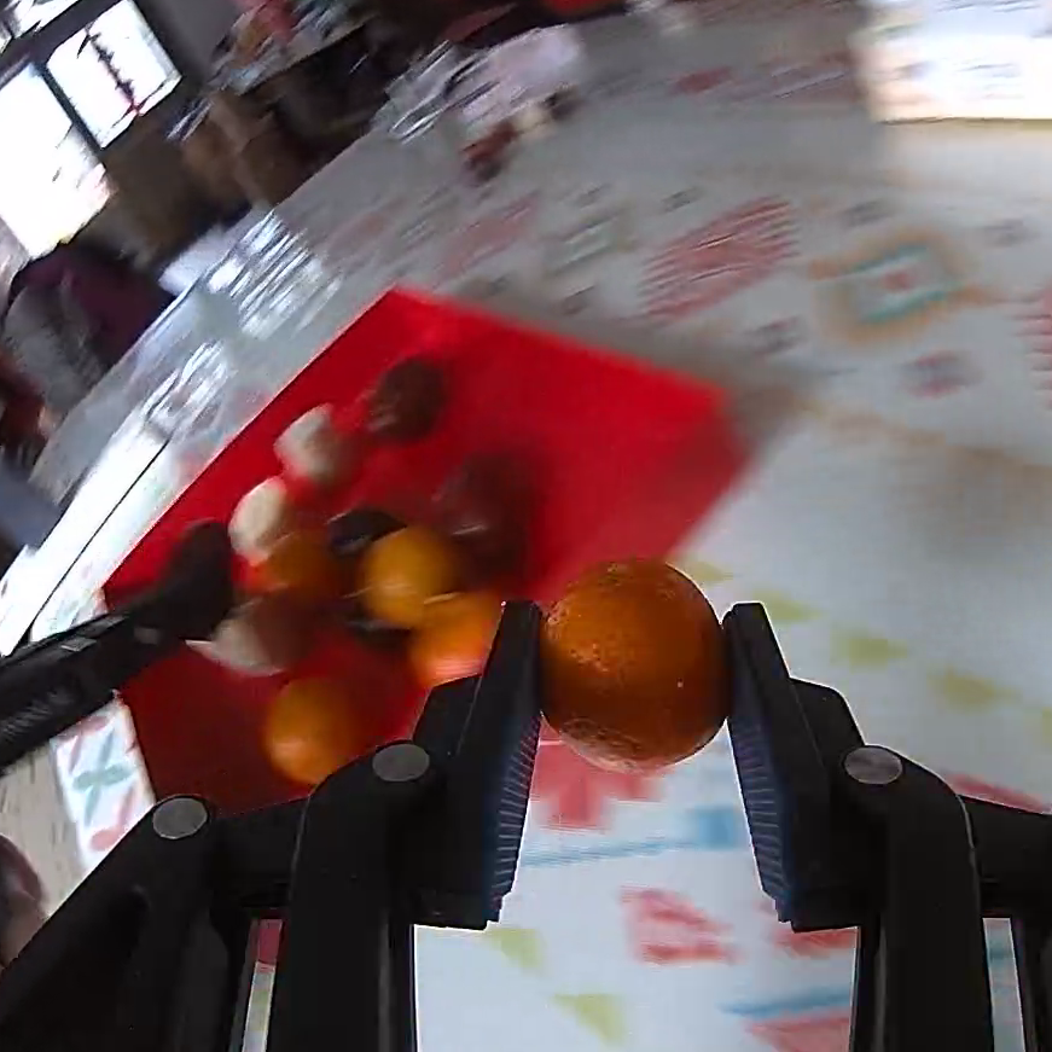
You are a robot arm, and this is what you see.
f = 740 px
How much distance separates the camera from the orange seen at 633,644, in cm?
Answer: 10.5 cm
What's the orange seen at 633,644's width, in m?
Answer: 0.028 m
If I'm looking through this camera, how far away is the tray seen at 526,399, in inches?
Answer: 12.6 in
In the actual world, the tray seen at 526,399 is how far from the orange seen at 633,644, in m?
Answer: 0.224 m
